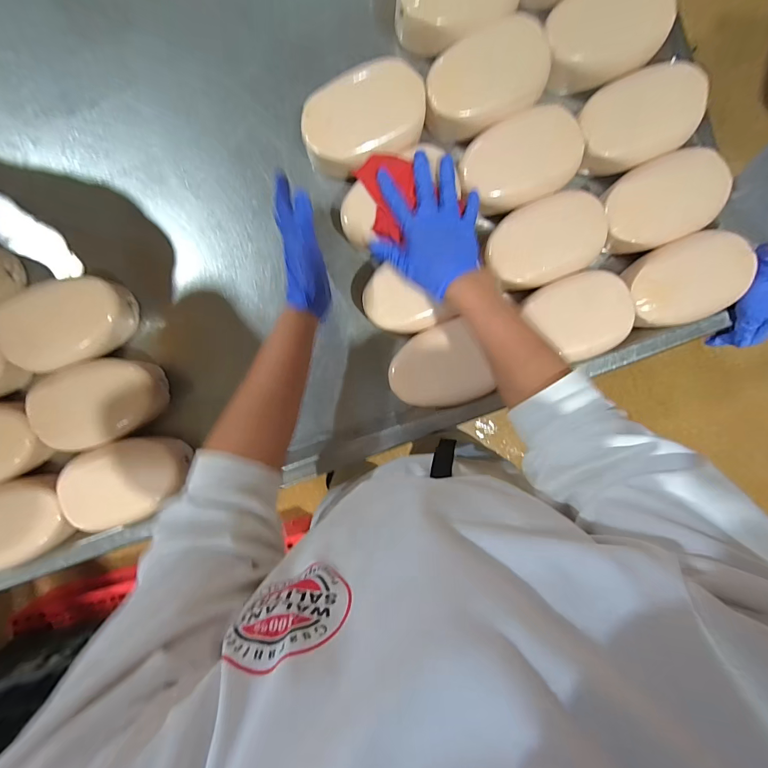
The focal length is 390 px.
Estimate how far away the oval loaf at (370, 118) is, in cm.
48.1
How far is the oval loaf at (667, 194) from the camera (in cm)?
49.6
